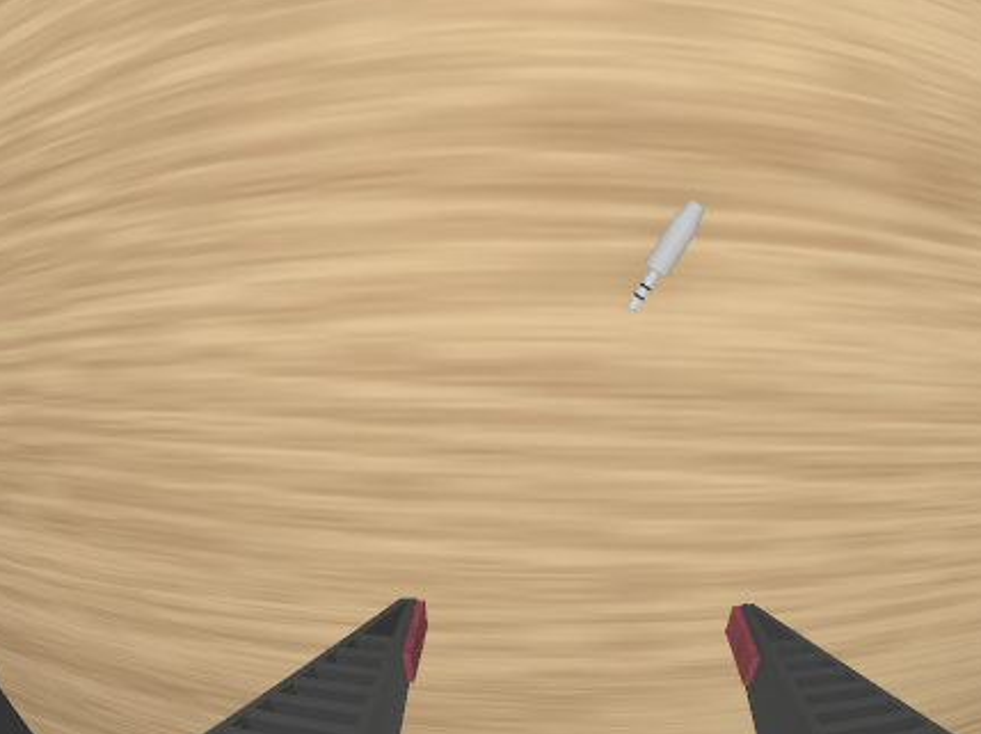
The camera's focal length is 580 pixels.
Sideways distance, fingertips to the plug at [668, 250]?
right: 2.7cm
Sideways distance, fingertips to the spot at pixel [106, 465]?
left: 19.4cm
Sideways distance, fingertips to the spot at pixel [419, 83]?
left: 4.4cm
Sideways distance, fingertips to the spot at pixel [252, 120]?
left: 9.8cm
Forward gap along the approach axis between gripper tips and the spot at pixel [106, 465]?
8.7cm
